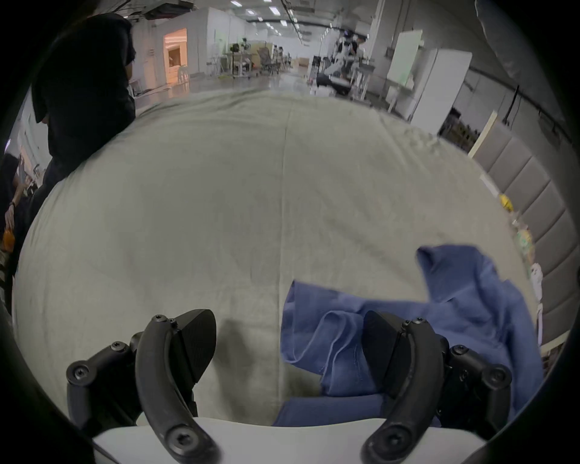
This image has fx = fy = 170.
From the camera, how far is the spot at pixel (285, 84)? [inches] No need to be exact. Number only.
111
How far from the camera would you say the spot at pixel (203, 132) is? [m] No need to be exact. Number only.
0.25
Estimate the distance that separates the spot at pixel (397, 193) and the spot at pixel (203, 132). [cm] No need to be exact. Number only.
34
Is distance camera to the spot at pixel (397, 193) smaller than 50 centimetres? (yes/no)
Yes
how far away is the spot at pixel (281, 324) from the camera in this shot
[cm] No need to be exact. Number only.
11
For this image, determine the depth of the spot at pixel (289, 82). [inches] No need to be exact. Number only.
117
